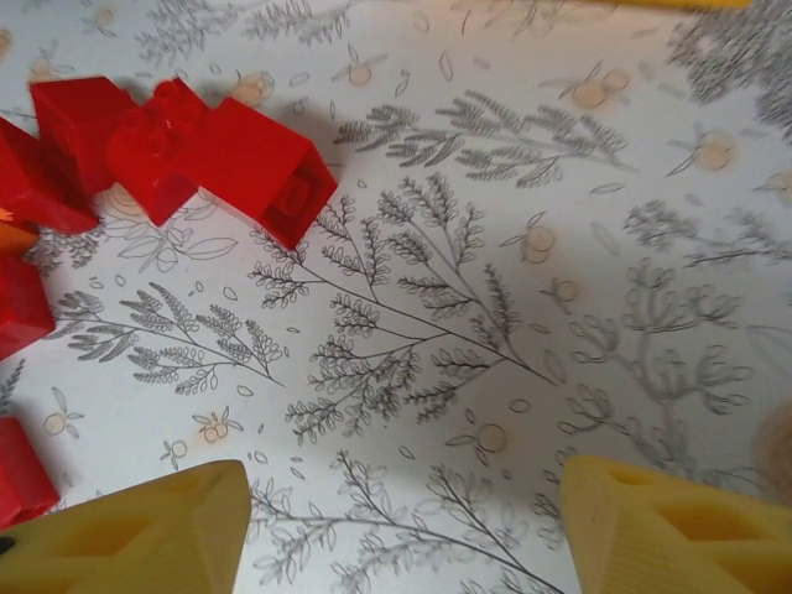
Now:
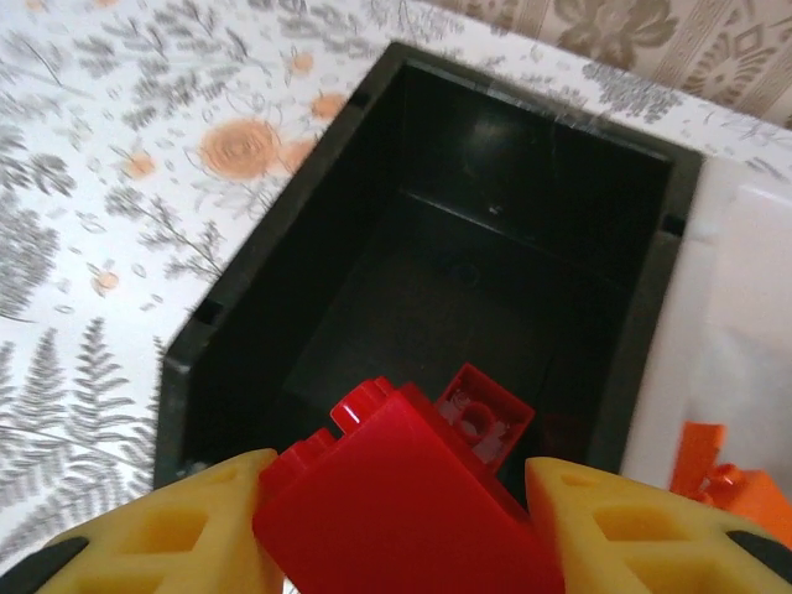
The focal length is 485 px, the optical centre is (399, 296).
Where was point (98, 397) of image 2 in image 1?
out of view
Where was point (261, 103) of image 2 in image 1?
out of view
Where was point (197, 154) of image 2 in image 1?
out of view
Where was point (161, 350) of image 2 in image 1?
out of view
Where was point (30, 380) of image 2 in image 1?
out of view
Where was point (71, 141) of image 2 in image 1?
out of view
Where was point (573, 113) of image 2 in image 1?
out of view
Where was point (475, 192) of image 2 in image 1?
out of view
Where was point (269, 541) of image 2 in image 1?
on the gripper
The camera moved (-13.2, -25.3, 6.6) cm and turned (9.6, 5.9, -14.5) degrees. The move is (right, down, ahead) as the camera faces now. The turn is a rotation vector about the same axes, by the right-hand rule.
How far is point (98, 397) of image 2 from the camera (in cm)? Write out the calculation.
In image 1: out of view, so can't triangulate
Estimated depth ≈ 20.0 cm
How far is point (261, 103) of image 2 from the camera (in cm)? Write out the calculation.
In image 1: out of view, so can't triangulate
Estimated depth ≈ 26.9 cm
